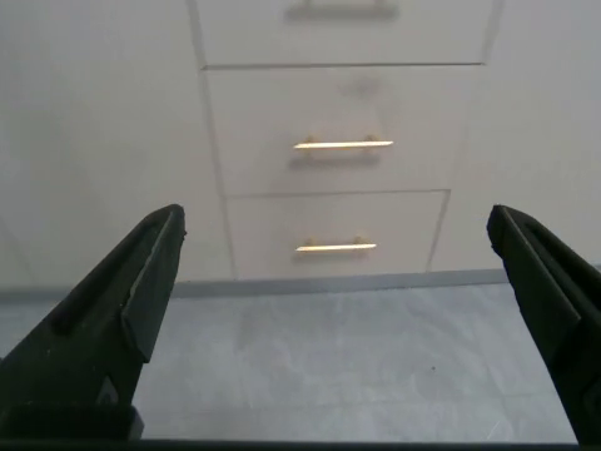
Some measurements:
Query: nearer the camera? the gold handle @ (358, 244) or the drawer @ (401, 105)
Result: The drawer.
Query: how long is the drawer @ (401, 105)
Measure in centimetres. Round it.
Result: 36 cm.
